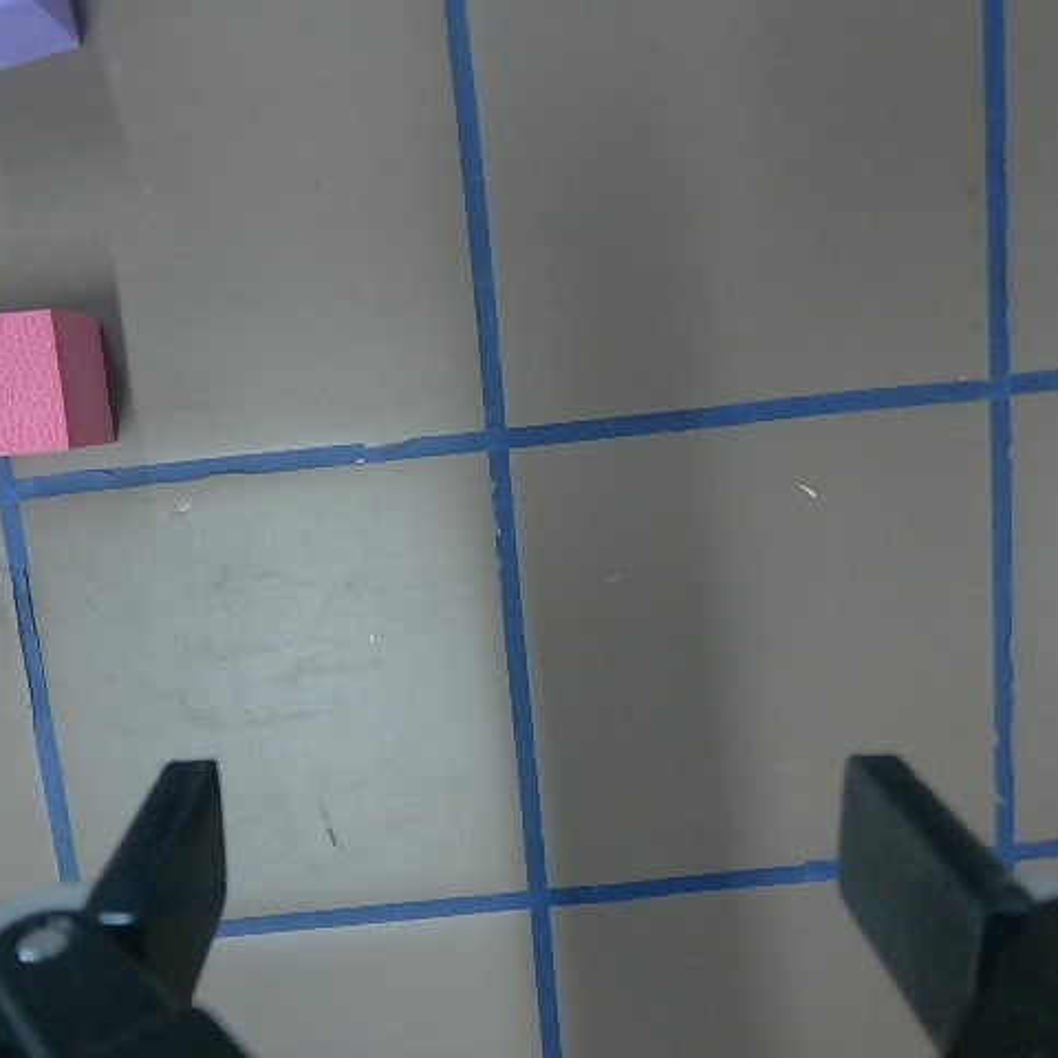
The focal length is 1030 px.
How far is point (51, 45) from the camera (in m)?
0.46
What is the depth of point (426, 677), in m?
0.52
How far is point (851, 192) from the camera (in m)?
0.47
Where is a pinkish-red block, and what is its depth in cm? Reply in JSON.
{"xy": [12, 382], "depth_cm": 43.2}
